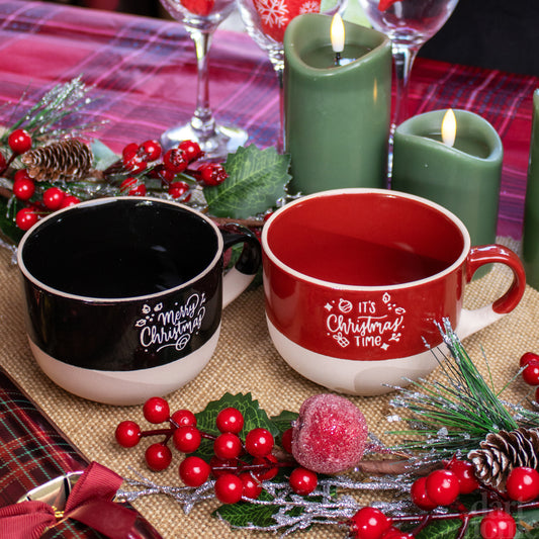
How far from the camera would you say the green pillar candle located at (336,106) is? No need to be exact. around 75cm
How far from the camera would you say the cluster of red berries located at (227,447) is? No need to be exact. around 61cm
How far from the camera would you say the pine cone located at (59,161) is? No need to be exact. around 79cm
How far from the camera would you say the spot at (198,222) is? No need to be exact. around 69cm
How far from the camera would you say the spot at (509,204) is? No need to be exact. around 90cm
